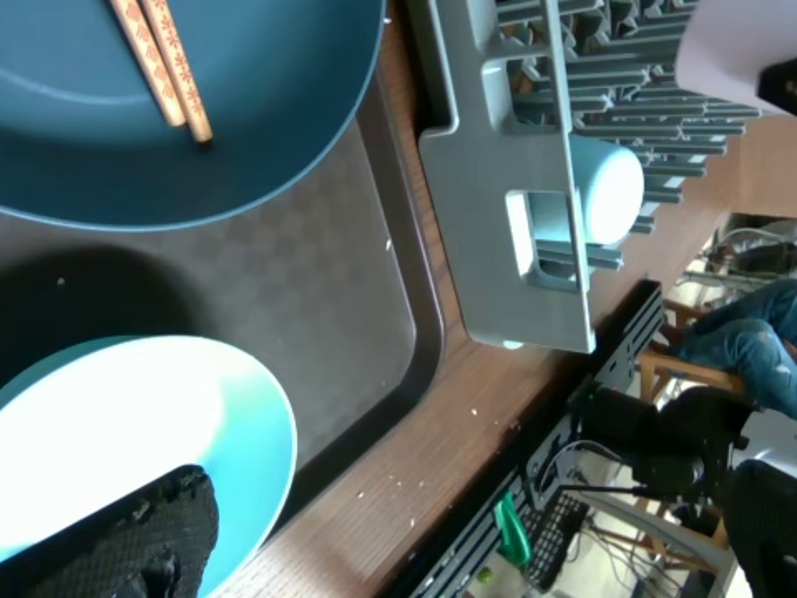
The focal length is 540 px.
> If this photo were printed on thin paper and viewed from the front, which side would the blue plate seen at [57, 150] be on, left or right?
left
> If the light blue cup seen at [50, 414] were removed, would the number of items to the left of the gripper, from the camera's view, go down?
yes
> If this photo were mirrored left to right, would the part of the blue plate seen at [57, 150] end up on the left half?
no
